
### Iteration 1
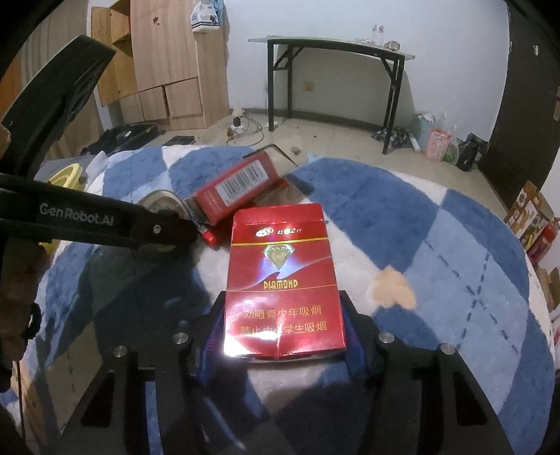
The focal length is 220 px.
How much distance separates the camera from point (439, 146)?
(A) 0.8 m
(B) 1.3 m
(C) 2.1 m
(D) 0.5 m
(B)

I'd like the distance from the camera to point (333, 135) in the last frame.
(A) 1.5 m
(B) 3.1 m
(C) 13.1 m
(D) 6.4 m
(A)

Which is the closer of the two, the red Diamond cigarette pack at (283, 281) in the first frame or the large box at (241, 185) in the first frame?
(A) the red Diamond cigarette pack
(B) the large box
(A)


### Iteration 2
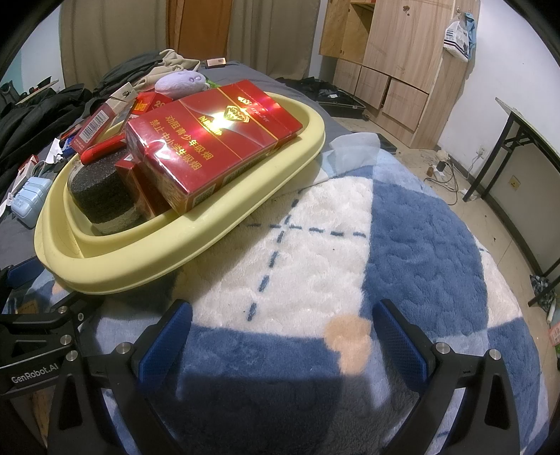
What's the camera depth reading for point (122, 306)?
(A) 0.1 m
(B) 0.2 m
(A)

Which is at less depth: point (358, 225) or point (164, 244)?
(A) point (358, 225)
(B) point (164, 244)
(B)

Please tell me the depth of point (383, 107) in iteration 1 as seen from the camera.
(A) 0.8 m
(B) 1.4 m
(B)

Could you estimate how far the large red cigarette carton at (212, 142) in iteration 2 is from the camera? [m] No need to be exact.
0.1 m

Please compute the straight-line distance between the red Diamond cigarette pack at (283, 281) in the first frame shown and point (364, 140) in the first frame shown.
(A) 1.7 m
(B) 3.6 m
(A)

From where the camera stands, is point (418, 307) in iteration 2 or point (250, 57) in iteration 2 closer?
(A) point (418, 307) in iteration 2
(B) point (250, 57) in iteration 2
(A)

